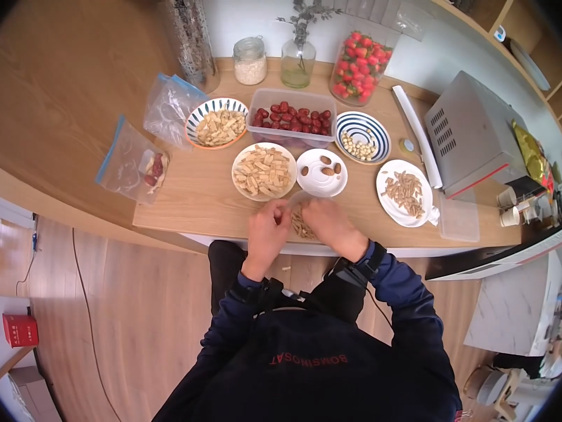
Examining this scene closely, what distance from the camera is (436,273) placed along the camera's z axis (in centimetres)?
118.1

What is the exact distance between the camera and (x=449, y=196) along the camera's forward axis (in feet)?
1.62

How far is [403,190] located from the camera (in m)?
0.51

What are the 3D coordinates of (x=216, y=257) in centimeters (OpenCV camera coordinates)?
(-23.8, 17.5, 76.7)

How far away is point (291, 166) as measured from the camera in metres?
0.51

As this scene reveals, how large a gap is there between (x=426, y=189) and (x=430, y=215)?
7.6 cm

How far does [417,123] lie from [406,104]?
8.2 centimetres

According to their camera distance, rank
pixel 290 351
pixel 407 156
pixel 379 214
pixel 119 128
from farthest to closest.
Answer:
pixel 407 156 > pixel 379 214 > pixel 119 128 > pixel 290 351

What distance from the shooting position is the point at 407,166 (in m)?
0.53

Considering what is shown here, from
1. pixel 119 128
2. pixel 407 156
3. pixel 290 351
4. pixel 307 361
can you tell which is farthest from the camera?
pixel 407 156

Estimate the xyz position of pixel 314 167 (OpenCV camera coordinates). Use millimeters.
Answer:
(84, -108, 528)

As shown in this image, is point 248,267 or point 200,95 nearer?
point 248,267

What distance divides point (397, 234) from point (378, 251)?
16.7 centimetres

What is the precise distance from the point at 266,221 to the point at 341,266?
0.17 metres

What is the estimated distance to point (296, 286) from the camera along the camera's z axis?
3.998 ft

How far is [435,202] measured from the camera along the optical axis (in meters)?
0.52

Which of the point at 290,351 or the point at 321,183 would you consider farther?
the point at 321,183

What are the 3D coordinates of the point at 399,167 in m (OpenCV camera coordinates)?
(0.335, -0.123, 0.533)

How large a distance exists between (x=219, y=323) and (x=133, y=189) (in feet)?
1.25

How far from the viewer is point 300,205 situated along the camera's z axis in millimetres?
498

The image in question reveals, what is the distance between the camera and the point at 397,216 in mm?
492

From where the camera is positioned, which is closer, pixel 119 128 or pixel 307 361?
pixel 307 361

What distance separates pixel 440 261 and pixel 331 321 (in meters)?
1.24
